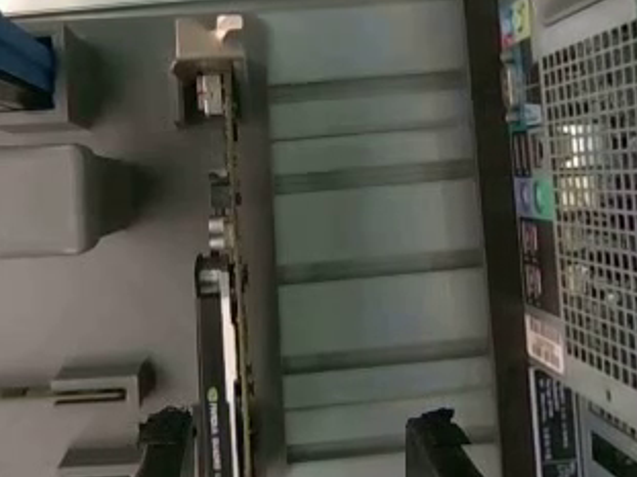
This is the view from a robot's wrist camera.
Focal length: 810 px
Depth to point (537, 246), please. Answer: 32.7 cm
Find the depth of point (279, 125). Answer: 35.3 cm
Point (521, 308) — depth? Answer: 34.7 cm
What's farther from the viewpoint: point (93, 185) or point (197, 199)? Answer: Point (197, 199)
